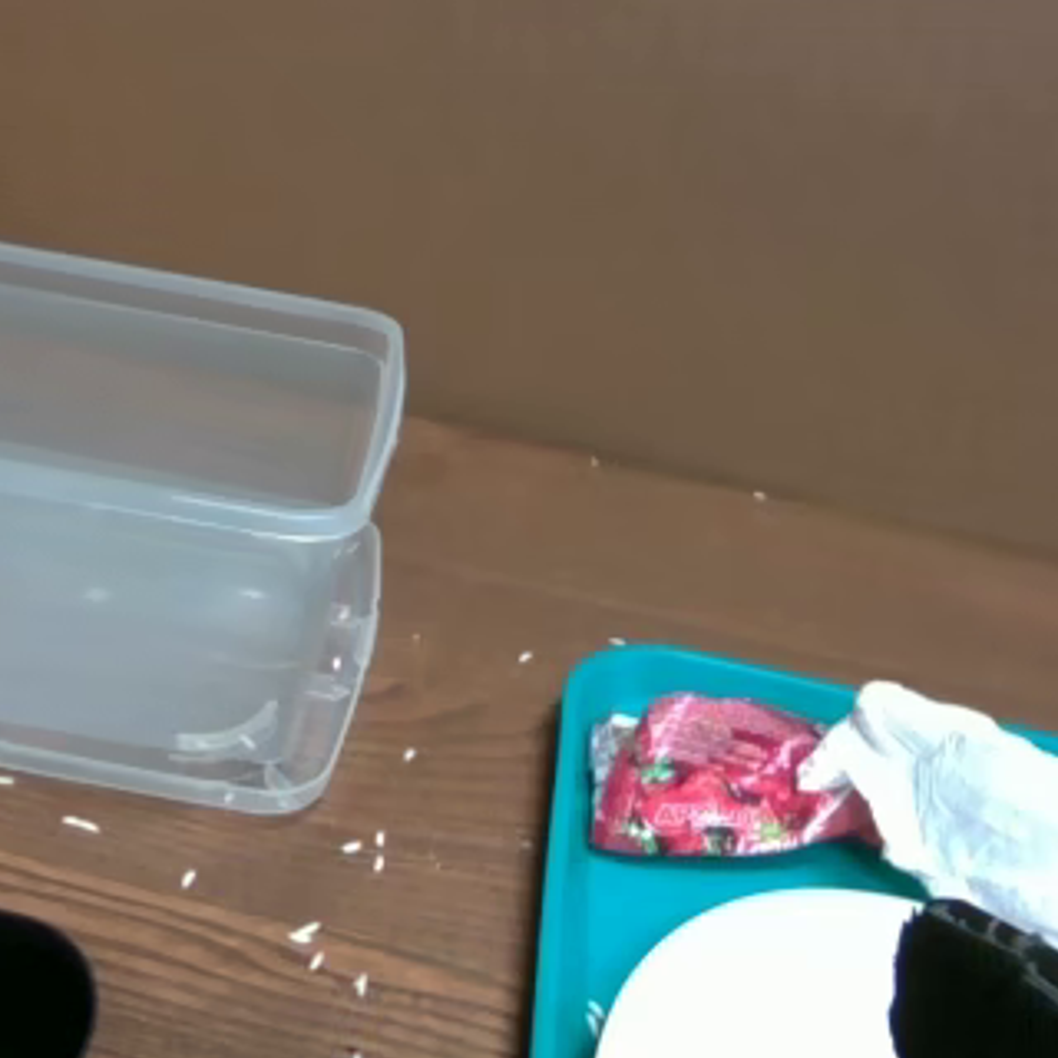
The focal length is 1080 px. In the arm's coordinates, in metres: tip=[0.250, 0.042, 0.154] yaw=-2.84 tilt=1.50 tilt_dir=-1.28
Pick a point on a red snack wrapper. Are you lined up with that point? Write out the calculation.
Red snack wrapper: at (695, 795)
Spot straight below the gripper: below the image
Offset right in the image ≈ 0.125 m
Offset up in the image ≈ 0.193 m
Image right, in the arm's axes = (cos(yaw), sin(yaw)) = (cos(-2.84), sin(-2.84)) = (-0.955, -0.297)
Image up, in the arm's axes = (-sin(yaw), cos(yaw)) = (0.297, -0.955)
Move = offset right × image right + offset up × image up = 0.125 × (-0.955, -0.297) + 0.193 × (0.297, -0.955) = (-0.062, -0.221) m
New position = tip + move = (0.250, 0.042) + (-0.062, -0.221) = (0.188, -0.179) m
Length of the move = √((-0.062)² + (-0.221)²) = 0.230 m
Lined up (within 0.02 m)? 0.230 ≥ 0.02, so no
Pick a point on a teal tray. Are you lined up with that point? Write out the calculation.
Teal tray: at (623, 900)
Spot straight below the gripper: below the image
Offset right in the image ≈ 0.101 m
Offset up in the image ≈ 0.162 m
Image right, in the arm's axes = (cos(yaw), sin(yaw)) = (cos(-2.84), sin(-2.84)) = (-0.955, -0.297)
Image up, in the arm's axes = (-sin(yaw), cos(yaw)) = (0.297, -0.955)
Move = offset right × image right + offset up × image up = 0.101 × (-0.955, -0.297) + 0.162 × (0.297, -0.955) = (-0.048, -0.185) m
New position = tip + move = (0.250, 0.042) + (-0.048, -0.185) = (0.202, -0.143) m
Length of the move = √((-0.048)² + (-0.185)²) = 0.191 m
Lined up (within 0.02 m)? 0.191 ≥ 0.02, so no
